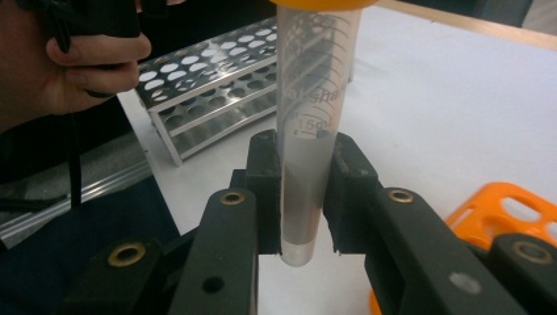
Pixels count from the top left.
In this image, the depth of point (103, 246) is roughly 0.284 meters.
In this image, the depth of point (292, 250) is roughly 0.107 meters.
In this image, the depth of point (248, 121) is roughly 0.316 meters.
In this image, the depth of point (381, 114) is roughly 0.315 meters.
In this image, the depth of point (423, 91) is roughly 0.338 meters.
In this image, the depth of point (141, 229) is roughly 0.301 meters.
